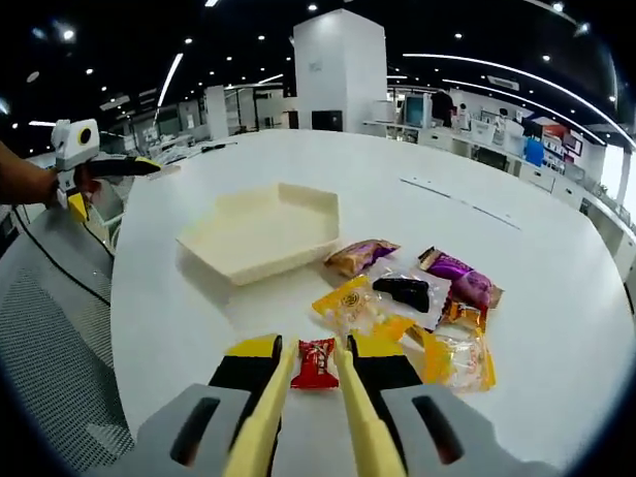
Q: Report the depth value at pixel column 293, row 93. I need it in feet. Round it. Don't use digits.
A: ten feet
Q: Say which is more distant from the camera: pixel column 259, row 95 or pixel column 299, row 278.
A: pixel column 259, row 95
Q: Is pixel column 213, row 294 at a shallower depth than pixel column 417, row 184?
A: yes
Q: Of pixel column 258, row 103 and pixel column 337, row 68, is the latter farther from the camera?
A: no
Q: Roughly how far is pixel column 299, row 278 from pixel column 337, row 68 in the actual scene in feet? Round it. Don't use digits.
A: ten feet
